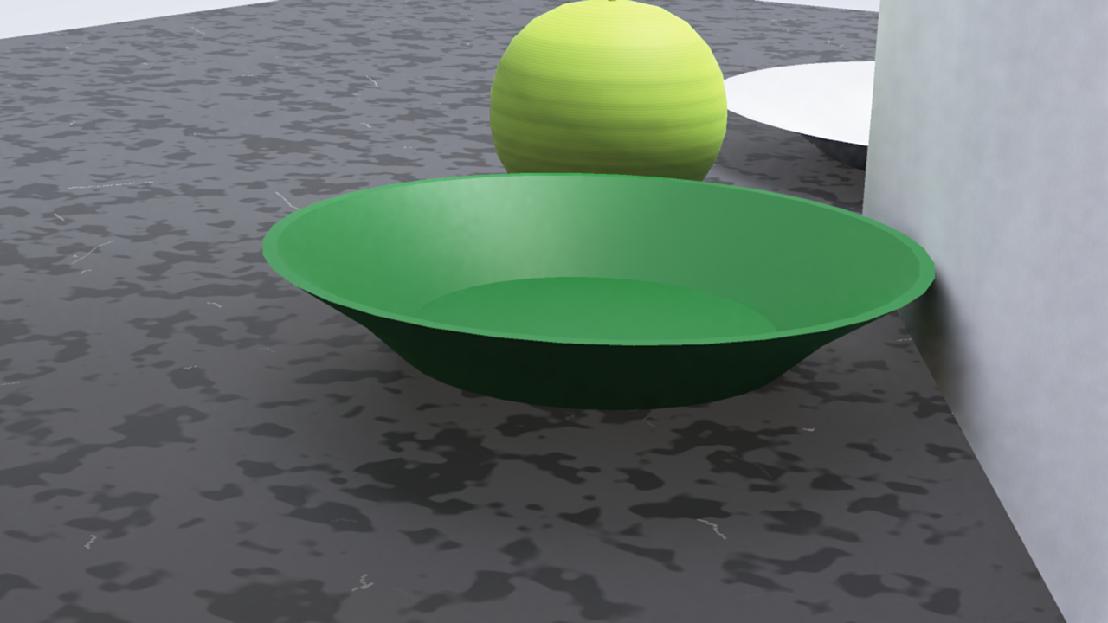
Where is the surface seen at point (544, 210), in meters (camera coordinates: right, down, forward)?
(-0.002, -0.025, 0.435)

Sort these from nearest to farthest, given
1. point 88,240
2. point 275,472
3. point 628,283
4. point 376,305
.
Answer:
point 275,472
point 376,305
point 628,283
point 88,240

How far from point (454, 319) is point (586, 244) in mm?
56

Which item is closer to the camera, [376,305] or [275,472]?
[275,472]

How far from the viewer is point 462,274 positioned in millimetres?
412

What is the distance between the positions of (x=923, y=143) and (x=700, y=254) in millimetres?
61

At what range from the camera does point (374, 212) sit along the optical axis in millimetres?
414

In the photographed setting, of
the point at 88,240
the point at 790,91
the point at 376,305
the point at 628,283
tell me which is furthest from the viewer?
the point at 790,91

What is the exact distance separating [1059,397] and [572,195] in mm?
188

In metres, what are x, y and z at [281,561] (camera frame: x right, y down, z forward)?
(-0.042, 0.039, 0.274)

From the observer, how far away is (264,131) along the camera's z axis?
0.60 metres

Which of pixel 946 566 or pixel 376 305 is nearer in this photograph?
pixel 946 566

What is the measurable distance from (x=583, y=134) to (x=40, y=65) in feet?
1.12

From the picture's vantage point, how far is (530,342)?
1.027 feet

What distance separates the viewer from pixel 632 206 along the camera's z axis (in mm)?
436

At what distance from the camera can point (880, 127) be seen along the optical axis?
0.45 meters

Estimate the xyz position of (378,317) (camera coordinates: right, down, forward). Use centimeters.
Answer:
(-3.2, 0.1, 32.4)

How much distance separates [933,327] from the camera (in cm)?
37.1

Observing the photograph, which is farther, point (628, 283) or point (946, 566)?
point (628, 283)

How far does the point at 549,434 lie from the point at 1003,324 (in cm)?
8.5

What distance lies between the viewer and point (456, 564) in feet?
0.90

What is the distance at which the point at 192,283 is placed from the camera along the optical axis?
1.379 feet

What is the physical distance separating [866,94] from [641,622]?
0.42 metres
